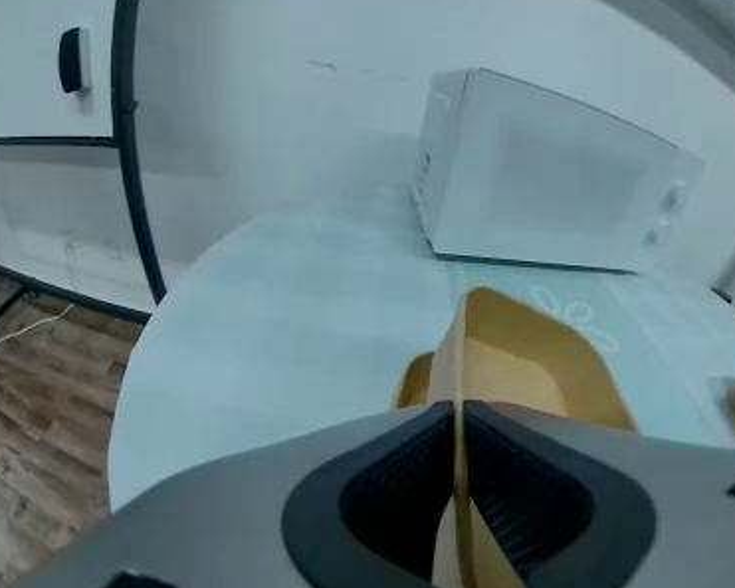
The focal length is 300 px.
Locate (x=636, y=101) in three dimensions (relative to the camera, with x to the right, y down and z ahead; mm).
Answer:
(694, -514, 482)

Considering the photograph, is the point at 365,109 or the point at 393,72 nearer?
the point at 393,72

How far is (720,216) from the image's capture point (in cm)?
60.0

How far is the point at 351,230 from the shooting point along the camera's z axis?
459mm

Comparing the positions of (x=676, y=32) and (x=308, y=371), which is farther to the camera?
(x=676, y=32)

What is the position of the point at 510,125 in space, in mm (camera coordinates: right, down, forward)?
(156, -195, 282)

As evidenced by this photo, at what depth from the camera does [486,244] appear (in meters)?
0.387

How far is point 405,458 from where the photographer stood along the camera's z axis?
0.268 feet

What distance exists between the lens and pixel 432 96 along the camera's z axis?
0.449 meters

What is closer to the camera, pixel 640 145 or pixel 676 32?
pixel 640 145

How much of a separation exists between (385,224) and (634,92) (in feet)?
2.543

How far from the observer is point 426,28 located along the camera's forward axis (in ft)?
1.662

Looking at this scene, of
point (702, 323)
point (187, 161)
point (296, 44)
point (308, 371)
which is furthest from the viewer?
point (187, 161)

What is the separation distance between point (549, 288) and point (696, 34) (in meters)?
0.936

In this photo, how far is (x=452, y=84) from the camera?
0.325 meters

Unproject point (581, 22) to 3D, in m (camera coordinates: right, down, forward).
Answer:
(0.467, -0.649, 0.411)

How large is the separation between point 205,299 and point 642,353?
1.692 feet

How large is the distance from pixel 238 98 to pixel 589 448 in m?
0.879

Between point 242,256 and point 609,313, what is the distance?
50.4 centimetres

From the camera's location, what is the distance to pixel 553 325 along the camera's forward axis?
16.6 centimetres

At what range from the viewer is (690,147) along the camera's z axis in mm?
503

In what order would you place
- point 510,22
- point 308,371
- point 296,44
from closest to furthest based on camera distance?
point 308,371, point 510,22, point 296,44

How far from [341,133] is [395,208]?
11.67 inches
